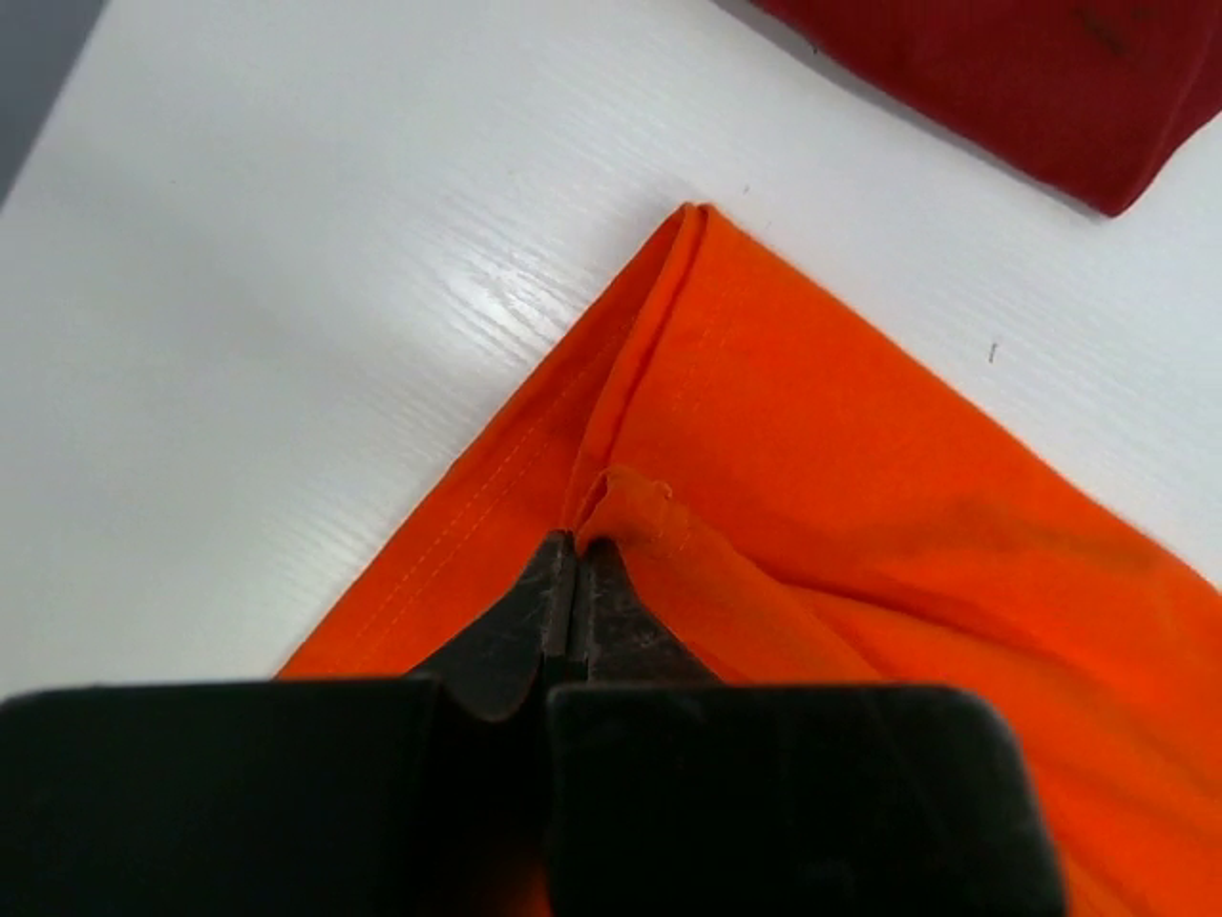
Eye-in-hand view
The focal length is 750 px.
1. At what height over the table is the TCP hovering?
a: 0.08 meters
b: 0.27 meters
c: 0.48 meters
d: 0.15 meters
a
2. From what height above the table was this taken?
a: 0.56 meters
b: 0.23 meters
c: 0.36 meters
b
